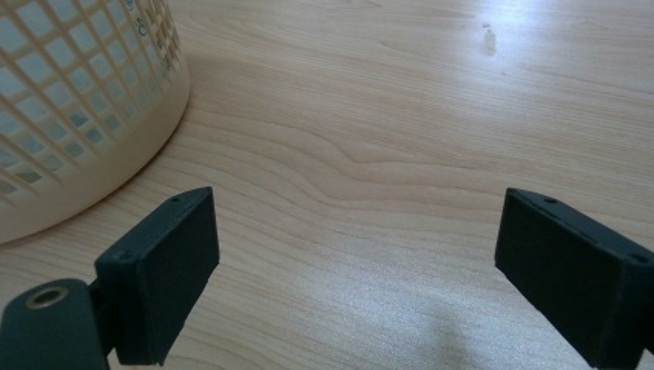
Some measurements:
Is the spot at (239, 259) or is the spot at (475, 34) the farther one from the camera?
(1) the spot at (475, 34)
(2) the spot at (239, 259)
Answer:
1
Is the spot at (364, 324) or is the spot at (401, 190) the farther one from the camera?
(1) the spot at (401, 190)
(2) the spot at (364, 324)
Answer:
1
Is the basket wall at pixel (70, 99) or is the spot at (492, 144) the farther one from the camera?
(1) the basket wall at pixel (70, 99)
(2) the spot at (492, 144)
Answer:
2
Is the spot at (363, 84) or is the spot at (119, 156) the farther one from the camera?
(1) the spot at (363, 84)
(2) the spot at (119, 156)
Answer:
1
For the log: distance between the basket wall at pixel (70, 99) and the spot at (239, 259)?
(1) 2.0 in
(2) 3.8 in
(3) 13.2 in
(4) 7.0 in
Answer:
2
